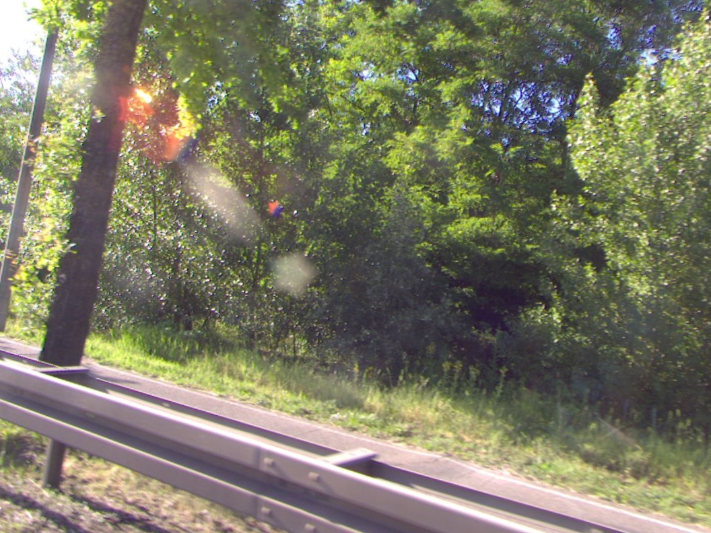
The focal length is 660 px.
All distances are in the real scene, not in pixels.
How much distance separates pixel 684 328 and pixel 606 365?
2087mm

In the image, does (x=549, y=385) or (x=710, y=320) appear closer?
(x=710, y=320)

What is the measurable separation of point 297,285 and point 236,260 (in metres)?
1.14

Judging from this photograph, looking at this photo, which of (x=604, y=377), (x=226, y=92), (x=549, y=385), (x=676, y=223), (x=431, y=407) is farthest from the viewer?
(x=549, y=385)

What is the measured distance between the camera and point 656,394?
34.4 ft

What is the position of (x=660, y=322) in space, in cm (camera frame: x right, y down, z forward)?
(429, 75, 924)

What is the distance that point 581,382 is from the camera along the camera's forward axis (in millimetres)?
10049

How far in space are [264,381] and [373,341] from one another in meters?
1.83

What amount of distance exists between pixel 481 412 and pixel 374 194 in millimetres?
5109

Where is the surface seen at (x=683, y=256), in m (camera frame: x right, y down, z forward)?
(4.80, -0.13, 9.64)

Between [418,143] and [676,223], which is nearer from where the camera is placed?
[676,223]

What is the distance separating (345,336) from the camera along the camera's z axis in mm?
10662

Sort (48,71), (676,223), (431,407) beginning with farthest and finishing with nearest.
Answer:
(48,71) > (676,223) > (431,407)

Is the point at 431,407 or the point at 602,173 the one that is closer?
the point at 431,407

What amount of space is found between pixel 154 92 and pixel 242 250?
9.34 feet

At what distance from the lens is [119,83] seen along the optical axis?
5.14 metres

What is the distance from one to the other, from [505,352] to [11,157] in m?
13.3

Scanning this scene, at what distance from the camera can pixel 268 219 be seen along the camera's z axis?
1224 centimetres

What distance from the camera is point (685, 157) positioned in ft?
30.4

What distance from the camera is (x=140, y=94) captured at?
40.8 ft

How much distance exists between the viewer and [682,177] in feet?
31.5

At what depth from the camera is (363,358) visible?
10.8 m

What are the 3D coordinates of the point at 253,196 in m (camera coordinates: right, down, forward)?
(-1.76, -1.16, 11.59)
